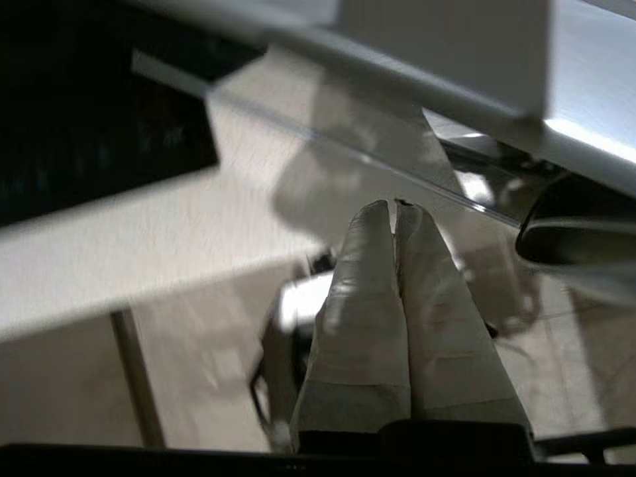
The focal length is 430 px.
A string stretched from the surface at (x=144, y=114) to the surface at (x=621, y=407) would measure 1.334 metres.
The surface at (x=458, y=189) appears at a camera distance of 0.354 metres.
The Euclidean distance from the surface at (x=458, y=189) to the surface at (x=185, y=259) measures 0.257 metres.
